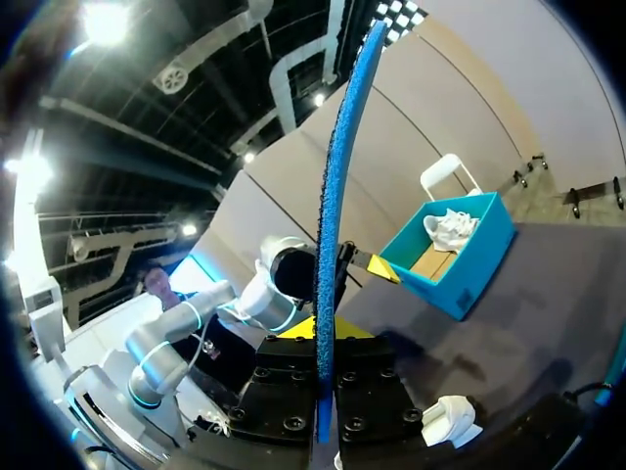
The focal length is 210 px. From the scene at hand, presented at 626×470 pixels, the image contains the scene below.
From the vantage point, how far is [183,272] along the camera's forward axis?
1732 mm

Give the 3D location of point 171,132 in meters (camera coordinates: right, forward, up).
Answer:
(-3.215, 2.909, 2.237)

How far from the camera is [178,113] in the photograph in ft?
8.73

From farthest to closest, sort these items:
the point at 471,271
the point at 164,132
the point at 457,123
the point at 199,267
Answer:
the point at 164,132, the point at 199,267, the point at 457,123, the point at 471,271

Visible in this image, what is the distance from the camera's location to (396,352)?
0.48m

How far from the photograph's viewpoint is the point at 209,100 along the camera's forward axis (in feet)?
10.00

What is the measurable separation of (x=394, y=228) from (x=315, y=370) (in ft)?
6.47

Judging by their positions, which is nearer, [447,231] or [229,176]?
[447,231]

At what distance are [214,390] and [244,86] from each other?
18.947 feet

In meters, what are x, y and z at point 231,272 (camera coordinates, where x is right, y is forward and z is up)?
(-0.988, 1.951, -0.328)

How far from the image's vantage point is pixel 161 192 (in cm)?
380.7

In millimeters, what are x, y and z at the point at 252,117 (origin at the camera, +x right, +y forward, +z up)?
(-1999, 4581, 3305)

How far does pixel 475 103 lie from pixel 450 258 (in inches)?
71.94

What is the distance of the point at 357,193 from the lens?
184.8 centimetres

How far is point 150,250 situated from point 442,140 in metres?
6.57

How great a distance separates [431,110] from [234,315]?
6.962ft

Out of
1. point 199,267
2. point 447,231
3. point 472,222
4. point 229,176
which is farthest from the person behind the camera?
point 229,176

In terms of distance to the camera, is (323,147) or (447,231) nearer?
(447,231)

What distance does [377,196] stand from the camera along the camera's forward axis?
1.87 m

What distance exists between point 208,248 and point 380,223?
175.4 centimetres

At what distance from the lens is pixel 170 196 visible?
421.2 cm

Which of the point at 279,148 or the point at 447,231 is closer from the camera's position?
the point at 447,231

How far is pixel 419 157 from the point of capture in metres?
1.68
